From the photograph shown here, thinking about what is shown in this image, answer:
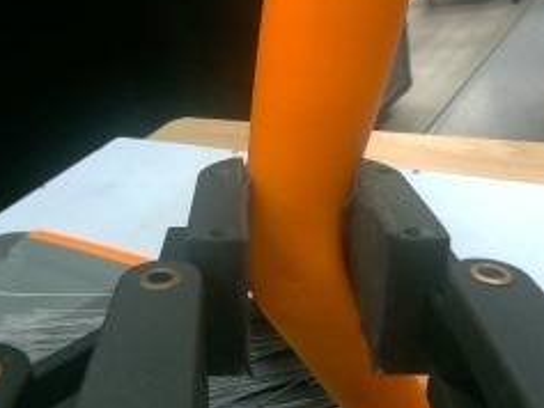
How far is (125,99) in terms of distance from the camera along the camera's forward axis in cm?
140.6

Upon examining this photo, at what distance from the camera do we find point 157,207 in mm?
475

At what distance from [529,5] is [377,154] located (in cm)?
302.1

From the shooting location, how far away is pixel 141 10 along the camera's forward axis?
1.324 m

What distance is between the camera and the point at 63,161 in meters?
1.225

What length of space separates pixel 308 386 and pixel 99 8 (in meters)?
1.302

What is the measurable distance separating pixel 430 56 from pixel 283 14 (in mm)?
2710

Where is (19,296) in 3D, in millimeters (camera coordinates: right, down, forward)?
(-204, 75, 396)

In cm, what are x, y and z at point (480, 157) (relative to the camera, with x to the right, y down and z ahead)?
(19.0, -4.3, 46.0)

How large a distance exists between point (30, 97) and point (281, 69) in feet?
3.972

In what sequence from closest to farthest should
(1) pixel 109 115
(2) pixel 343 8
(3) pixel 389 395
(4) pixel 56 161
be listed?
(2) pixel 343 8 < (3) pixel 389 395 < (4) pixel 56 161 < (1) pixel 109 115

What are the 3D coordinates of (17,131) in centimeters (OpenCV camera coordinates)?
(-57.5, -16.3, 110.8)

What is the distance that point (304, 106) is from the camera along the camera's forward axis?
82mm

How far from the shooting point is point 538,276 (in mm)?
305

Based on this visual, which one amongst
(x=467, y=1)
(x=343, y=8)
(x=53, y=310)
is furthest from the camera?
(x=467, y=1)

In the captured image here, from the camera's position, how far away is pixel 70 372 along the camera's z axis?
0.067 meters

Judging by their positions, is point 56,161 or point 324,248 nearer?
point 324,248

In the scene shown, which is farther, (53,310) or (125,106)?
(125,106)

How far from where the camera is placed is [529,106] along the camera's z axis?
189.7cm

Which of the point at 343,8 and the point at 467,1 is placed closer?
the point at 343,8

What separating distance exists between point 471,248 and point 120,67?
1255 mm

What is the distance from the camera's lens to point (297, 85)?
82 millimetres

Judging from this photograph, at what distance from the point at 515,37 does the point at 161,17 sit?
1.966m
